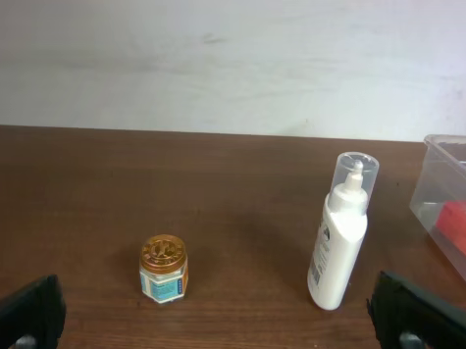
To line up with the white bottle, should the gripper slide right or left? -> right
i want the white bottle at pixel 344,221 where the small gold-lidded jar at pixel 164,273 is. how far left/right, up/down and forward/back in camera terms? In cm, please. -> left: 14.0; down: 4.7; forward: 2.7
